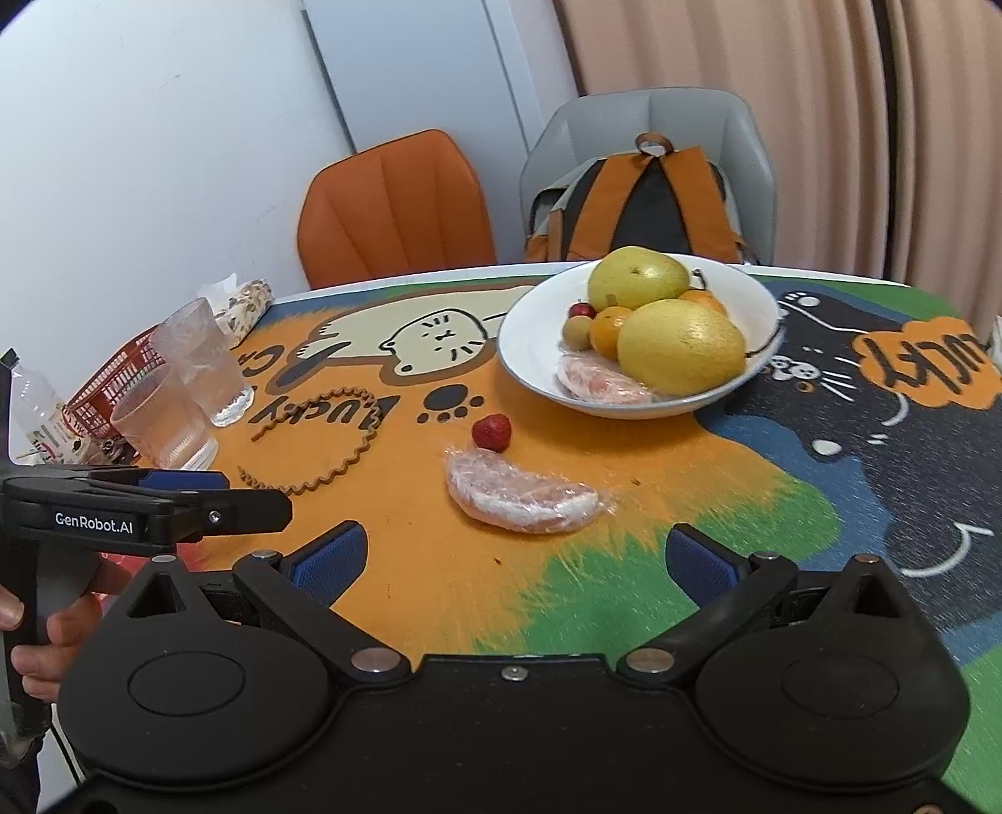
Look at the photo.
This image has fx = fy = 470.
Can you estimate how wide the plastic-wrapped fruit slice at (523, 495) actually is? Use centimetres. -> 3.6 centimetres or so.
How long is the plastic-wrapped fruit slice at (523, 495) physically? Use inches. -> Best guess, 3.5 inches.
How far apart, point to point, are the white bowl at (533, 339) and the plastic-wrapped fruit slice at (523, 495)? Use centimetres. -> 14.9 centimetres
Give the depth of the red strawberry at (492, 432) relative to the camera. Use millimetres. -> 296 millimetres or so.
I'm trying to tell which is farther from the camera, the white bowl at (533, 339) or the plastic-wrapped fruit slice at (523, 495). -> the white bowl
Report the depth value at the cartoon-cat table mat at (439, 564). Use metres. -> Looks like 0.253 metres.
